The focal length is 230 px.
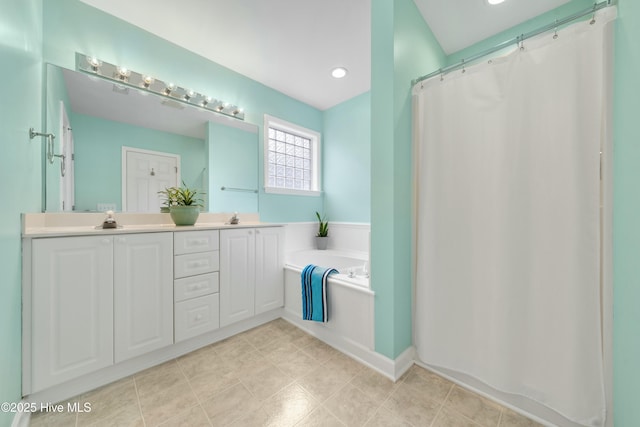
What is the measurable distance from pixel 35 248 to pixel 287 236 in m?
2.03

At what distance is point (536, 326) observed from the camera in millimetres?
1145

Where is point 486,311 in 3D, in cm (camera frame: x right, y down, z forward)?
(95, 56, 130)

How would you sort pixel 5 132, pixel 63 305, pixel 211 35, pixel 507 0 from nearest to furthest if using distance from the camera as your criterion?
pixel 5 132 → pixel 63 305 → pixel 507 0 → pixel 211 35

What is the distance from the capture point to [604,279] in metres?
0.99

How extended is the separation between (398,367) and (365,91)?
2.87m

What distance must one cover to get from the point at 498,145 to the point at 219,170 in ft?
7.47

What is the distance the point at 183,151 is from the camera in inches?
82.8

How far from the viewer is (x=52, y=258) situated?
1.21 m

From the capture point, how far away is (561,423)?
1107mm

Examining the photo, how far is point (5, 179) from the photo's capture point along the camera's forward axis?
0.96 meters

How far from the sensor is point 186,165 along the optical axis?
2.10m

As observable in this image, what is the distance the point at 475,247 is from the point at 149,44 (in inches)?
117

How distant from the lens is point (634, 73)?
895 millimetres

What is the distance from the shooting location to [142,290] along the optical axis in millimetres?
1496

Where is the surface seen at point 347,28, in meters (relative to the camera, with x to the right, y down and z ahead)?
(0.23, -1.54, 1.89)

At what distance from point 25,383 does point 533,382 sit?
2563 millimetres

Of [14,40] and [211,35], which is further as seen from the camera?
[211,35]

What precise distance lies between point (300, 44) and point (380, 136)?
130 centimetres

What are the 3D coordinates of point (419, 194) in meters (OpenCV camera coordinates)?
(0.69, -0.13, 1.59)

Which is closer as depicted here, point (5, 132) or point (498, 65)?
point (5, 132)

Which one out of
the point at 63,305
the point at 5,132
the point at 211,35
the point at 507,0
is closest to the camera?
the point at 5,132

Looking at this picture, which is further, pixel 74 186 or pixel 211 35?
pixel 211 35
